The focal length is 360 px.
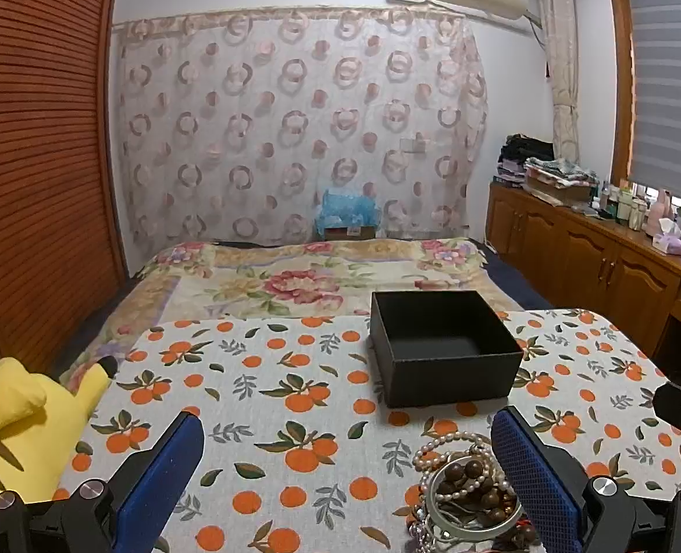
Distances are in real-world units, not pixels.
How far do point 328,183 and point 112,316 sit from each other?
157.4 centimetres

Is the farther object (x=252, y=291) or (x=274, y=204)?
(x=274, y=204)

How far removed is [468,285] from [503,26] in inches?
78.15

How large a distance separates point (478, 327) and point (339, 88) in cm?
196.1

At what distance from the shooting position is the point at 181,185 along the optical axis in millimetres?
2015

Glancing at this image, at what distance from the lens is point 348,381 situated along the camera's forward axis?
34.6cm

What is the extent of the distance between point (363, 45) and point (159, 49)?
123.9cm

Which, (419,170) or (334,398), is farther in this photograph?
(419,170)

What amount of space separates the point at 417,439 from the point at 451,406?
0.181 feet

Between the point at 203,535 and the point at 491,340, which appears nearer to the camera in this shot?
the point at 203,535

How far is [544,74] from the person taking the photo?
195.6cm

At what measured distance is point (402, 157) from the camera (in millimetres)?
2139

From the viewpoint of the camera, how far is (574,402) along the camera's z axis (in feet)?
0.991

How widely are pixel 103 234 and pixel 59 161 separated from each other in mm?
360

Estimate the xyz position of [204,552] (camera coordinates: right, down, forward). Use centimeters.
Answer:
(-9.4, 18.1, 17.3)

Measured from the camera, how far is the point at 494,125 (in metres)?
2.100

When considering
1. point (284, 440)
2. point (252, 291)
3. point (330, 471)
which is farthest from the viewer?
point (252, 291)

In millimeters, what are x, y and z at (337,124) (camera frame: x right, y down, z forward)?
(-21, -922, 2034)

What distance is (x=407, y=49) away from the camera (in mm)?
1867

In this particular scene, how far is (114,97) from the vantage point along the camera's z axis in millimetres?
1710

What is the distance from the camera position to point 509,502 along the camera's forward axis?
193 mm

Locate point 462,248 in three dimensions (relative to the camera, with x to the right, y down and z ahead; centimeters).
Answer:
(54.3, -13.2, 154.2)

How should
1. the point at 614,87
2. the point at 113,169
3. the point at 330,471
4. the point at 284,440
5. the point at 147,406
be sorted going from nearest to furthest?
the point at 330,471
the point at 284,440
the point at 147,406
the point at 614,87
the point at 113,169
